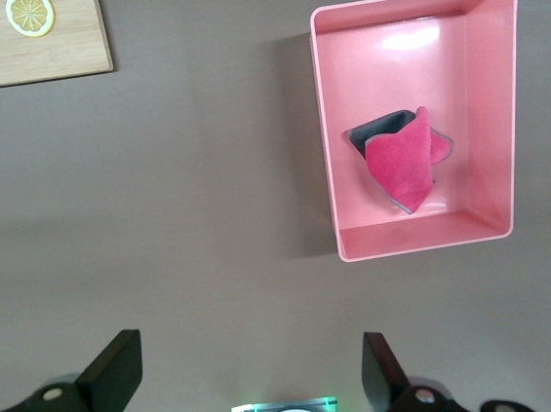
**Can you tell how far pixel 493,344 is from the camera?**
66.8 cm

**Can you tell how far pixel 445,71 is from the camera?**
54.5 cm

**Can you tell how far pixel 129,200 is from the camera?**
58.5 cm

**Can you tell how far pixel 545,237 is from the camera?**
61.5 cm

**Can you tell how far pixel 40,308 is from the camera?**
63.0 cm

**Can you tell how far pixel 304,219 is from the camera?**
60.0 cm

